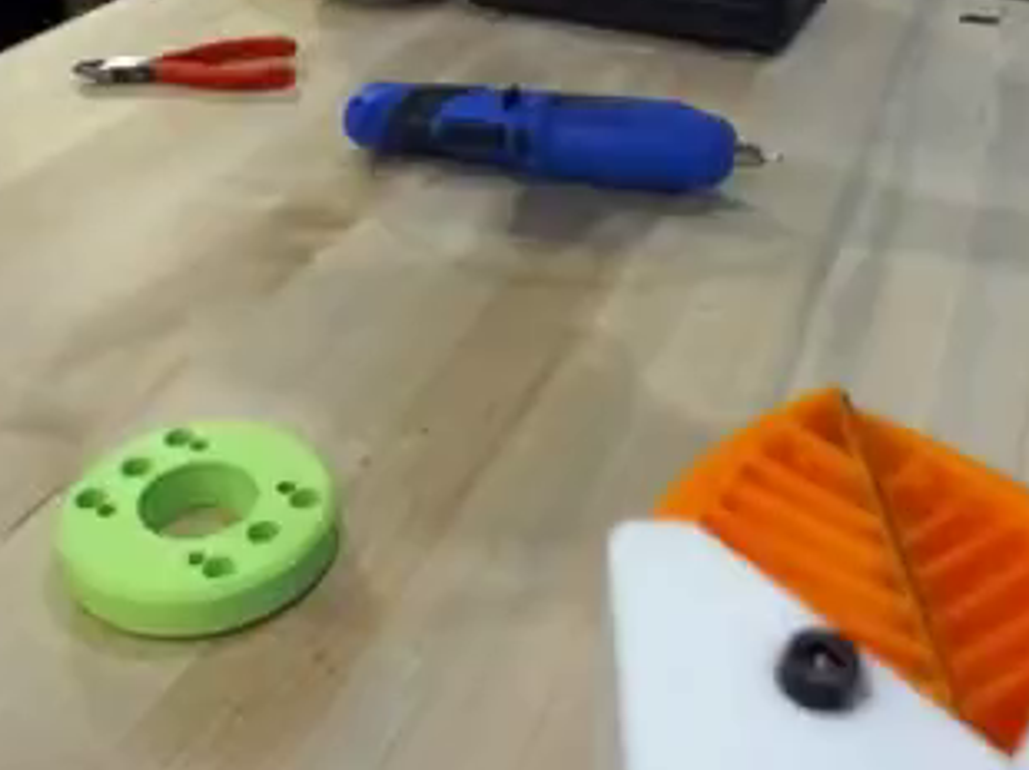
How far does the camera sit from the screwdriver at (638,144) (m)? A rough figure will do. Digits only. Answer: 0.60
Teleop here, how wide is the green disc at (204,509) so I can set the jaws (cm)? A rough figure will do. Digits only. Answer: 9
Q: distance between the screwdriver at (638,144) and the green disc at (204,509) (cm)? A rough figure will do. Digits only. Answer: 29
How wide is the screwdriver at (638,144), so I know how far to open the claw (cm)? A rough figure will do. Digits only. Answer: 4
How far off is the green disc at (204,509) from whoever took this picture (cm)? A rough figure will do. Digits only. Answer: 41
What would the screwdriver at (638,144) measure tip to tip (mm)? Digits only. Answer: 228
